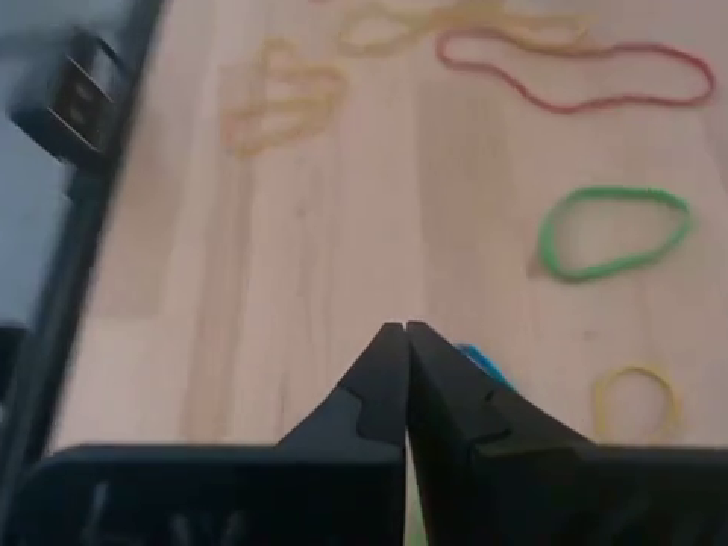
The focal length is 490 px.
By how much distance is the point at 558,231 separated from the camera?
23.2 centimetres

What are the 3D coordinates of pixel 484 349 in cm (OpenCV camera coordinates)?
(5.2, 3.3, 21.3)

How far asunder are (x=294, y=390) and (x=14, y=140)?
156.0cm

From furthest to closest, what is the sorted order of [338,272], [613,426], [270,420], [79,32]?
1. [79,32]
2. [338,272]
3. [270,420]
4. [613,426]

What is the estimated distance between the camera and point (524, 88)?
0.891 feet

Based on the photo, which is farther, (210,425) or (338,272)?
(338,272)

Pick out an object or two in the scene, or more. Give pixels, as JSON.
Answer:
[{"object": "blue band", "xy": [481, 361]}]

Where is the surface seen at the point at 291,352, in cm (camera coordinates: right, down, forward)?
(-3.3, 3.7, 22.7)

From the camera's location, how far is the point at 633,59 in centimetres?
27.0

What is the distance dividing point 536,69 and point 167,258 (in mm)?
231

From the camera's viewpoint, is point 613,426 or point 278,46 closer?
point 613,426

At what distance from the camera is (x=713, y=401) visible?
0.622 ft

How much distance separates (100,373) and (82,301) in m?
0.05

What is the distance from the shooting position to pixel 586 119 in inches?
10.13

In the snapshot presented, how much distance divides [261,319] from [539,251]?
0.442ft

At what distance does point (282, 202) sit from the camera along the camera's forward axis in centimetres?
26.7

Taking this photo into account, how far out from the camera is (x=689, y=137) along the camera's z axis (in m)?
0.24

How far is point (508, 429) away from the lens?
0.06 m
